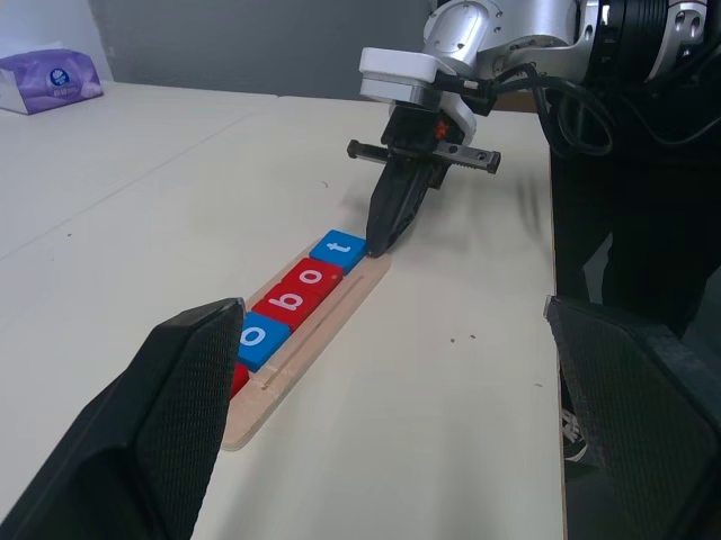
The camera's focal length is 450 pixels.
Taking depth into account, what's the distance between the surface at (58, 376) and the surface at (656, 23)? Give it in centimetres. roughly 42.1cm
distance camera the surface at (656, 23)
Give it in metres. roughly 0.286m
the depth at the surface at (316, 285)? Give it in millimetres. roughly 289mm
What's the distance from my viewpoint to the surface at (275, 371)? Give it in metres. roughly 0.234m
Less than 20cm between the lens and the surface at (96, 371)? nope
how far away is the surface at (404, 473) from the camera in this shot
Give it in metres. roughly 0.195m
